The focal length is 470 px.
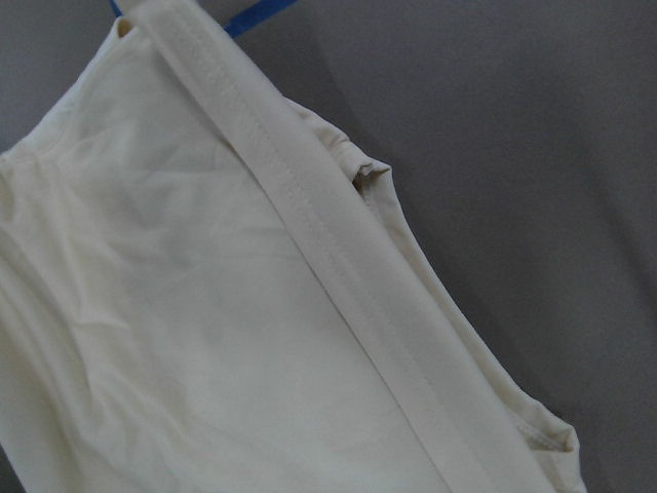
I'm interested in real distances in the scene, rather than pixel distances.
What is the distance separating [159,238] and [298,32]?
0.137 m

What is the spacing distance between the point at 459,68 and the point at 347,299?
0.122 m

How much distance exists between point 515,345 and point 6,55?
34.3 centimetres

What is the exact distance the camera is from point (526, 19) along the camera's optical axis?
0.707 ft

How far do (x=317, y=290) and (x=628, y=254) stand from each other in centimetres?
14.6

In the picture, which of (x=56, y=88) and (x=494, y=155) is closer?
(x=494, y=155)

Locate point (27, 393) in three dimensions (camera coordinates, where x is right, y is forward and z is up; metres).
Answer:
(-0.190, 0.297, -0.094)

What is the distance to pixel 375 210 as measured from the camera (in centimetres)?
23.5

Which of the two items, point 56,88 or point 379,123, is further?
point 56,88

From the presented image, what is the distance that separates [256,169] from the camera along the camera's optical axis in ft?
0.801

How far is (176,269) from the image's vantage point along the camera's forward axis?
0.275 m

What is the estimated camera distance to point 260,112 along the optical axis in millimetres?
233

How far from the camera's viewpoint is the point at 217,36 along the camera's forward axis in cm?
23.5

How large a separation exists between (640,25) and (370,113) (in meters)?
0.123

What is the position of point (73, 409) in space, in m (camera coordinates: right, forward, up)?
(-0.162, 0.299, -0.104)

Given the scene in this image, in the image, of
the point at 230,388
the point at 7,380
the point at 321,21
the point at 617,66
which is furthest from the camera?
the point at 7,380

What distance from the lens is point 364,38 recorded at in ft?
0.774

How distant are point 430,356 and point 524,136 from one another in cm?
11.0

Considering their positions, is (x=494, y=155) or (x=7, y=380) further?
(x=7, y=380)

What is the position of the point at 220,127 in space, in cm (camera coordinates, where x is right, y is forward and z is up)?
(-5.8, 24.9, 6.1)

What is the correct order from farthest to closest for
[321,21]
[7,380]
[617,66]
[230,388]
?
[7,380], [230,388], [321,21], [617,66]

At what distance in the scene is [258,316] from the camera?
261 millimetres

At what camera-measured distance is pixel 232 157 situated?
0.256 m
